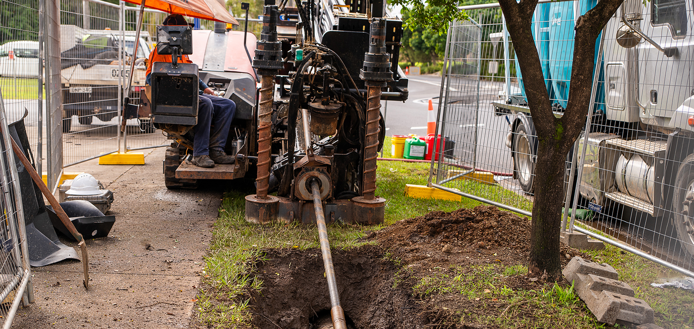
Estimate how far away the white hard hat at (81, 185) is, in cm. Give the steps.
Edge pixels: (65, 192), (102, 192)
True size ≈ 39.2 cm
Size in pixels = 102 - 65 = 37 px
Focal length ≈ 520 px
Depth = focal length * true size / size in pixels = 520 * 39.2 / 37 = 550.9 cm
